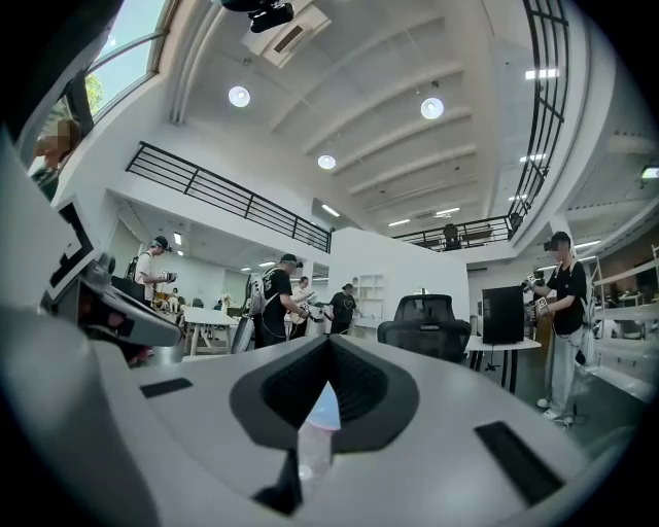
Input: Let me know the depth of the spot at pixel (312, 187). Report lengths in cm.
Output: Approximately 512.8 centimetres.
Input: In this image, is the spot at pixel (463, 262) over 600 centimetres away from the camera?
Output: No.
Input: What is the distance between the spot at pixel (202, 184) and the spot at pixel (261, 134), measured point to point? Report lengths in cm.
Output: Approximately 261.8 centimetres.
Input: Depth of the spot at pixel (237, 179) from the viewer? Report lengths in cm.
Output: Approximately 334.0 centimetres.
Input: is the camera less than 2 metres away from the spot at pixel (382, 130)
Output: No.
